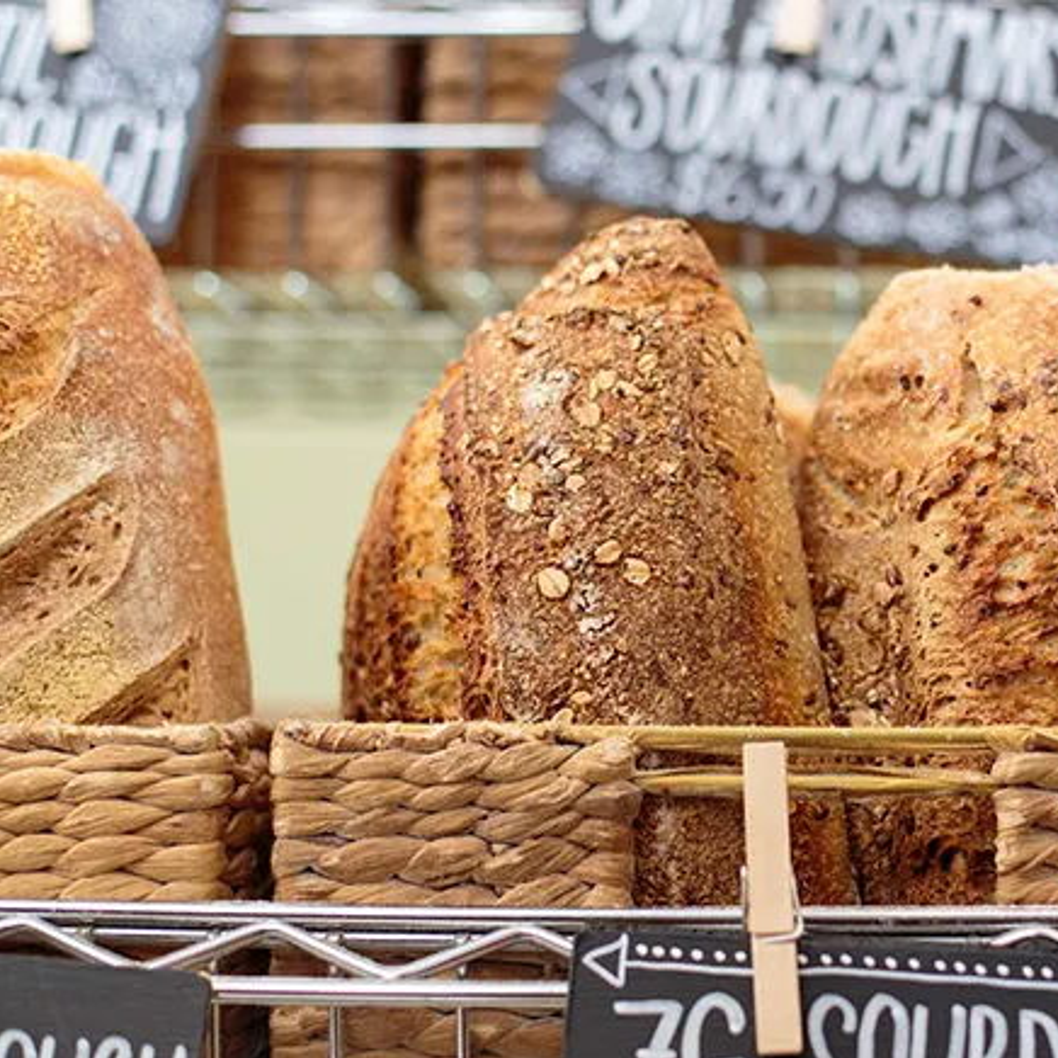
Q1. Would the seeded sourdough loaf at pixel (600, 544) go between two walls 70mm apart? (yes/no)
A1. no

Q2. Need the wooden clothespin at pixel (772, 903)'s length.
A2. 70mm

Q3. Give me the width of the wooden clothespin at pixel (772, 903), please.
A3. 11mm

